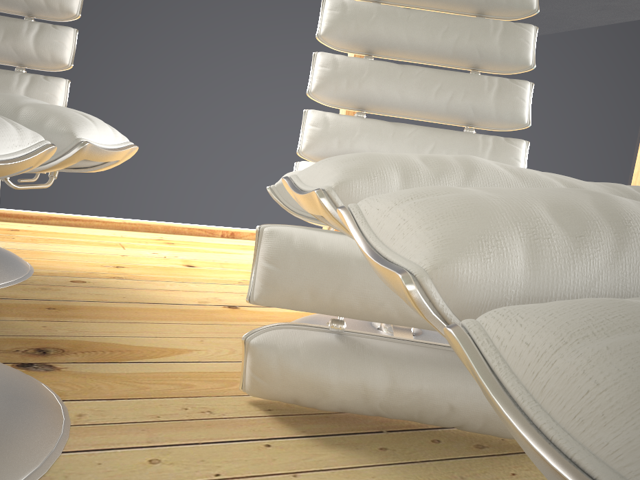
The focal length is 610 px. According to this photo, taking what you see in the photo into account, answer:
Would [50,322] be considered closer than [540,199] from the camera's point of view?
No

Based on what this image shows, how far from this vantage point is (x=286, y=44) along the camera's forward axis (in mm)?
2524

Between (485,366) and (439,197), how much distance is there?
135mm

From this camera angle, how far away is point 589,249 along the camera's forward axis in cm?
32

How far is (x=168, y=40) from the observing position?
7.69 ft

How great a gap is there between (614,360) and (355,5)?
149 centimetres

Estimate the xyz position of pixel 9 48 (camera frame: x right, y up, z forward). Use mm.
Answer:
(-864, 532, 1679)

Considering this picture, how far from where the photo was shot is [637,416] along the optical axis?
18cm

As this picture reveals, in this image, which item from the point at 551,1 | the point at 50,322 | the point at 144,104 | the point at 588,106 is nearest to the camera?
the point at 50,322

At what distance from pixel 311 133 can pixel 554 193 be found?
115 centimetres

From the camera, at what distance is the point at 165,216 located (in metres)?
2.47

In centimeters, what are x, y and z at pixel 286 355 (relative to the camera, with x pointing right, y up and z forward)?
(-5, -18, 94)

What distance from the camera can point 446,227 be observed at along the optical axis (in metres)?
0.31

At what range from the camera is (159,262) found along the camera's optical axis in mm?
1931

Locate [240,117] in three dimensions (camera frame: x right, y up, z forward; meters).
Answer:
(-0.33, 0.51, 2.51)

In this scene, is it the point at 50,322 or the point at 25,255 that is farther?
the point at 25,255

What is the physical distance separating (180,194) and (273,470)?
181 centimetres

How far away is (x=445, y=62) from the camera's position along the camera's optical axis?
62.3 inches

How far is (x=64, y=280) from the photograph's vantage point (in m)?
1.56

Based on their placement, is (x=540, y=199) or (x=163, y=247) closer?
(x=540, y=199)

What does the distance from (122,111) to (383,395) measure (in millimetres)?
1790

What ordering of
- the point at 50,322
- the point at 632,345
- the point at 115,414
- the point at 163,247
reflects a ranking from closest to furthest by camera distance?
1. the point at 632,345
2. the point at 115,414
3. the point at 50,322
4. the point at 163,247

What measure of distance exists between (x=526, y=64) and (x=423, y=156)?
1.19 metres
